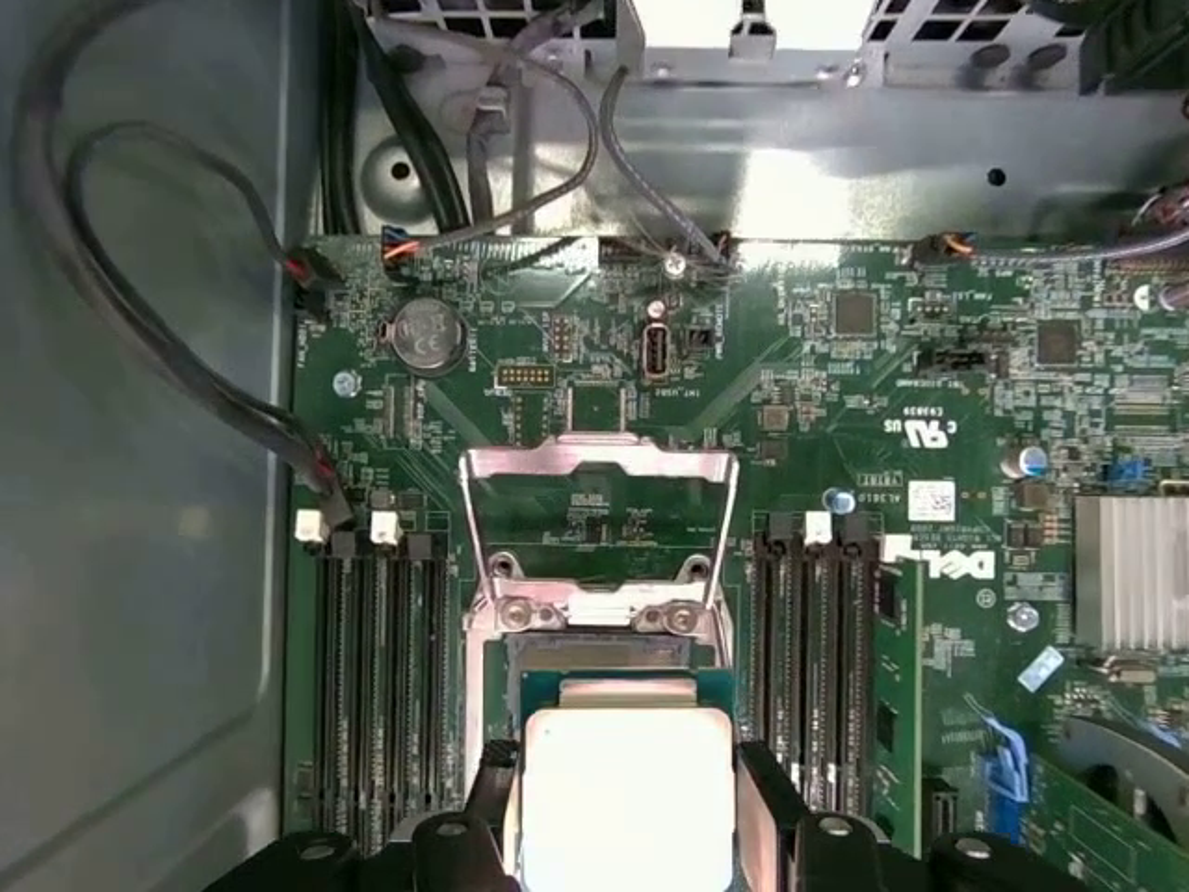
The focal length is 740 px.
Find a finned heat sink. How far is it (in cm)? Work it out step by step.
Location: (1130, 571)
Opposite edges: (1131, 497), (1131, 651)
Size in pixels = 651 - 497 = 154 px
Actual size: about 4.2 cm
Depth = focal length * actual size / size in pixels = 740 * 4.2 / 154 = 20.2 cm
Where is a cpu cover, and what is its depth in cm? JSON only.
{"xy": [597, 456], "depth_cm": 16.2}
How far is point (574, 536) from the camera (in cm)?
21.1
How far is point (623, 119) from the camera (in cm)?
22.9
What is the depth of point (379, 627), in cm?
20.9
